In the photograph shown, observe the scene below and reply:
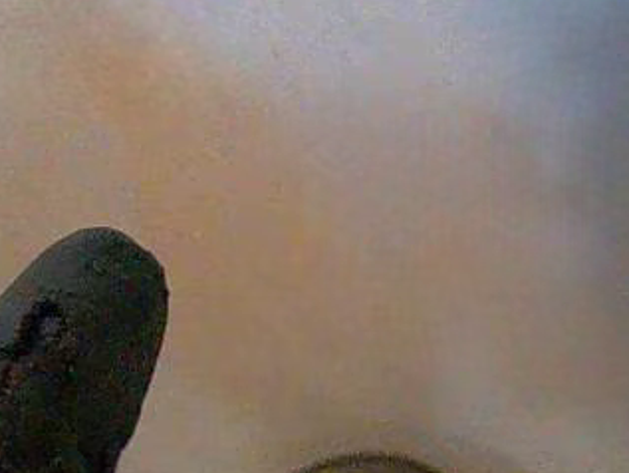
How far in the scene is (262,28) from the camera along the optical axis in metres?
0.39

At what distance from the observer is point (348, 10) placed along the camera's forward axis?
1.214 ft

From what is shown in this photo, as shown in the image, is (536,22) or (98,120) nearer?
(536,22)

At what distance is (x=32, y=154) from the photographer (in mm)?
490

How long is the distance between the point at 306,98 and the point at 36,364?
357 mm

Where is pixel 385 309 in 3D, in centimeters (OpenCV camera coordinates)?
(5.2, 5.1, 57.0)

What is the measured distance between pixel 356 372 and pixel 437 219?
212 mm

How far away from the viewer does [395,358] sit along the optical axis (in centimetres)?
62.5

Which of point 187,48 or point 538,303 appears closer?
point 187,48

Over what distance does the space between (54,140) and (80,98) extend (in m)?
0.04

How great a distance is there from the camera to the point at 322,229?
50.8cm

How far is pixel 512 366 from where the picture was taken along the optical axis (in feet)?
2.00

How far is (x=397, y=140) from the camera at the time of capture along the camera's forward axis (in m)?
0.43

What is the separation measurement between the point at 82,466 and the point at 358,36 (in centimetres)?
33.0

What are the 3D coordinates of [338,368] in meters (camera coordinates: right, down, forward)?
(0.021, 0.105, 0.653)

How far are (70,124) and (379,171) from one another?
6.99 inches

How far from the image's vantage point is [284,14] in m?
0.38

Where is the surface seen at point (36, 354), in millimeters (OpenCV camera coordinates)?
(-25, 11, 75)

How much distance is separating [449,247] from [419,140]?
96 millimetres

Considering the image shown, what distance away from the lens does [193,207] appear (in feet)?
1.67
